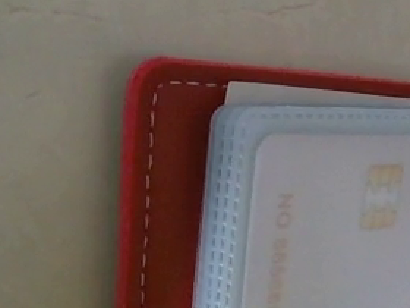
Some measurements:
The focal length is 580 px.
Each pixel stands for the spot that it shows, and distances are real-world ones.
What's the distance between point (215,195) and point (308,136)?
=> 0.6in
From the camera, how far is point (293,252)?
a. 1.0in
b. 3.4in
c. 0.6in
d. 1.9in
=> b
What depth does the camera see point (321,191) at?
a. 3.4in
b. 0.4in
c. 0.8in
d. 1.6in
=> a
Estimate the camera's range to point (215,195).
a. 3.4in
b. 5.3in
=> a
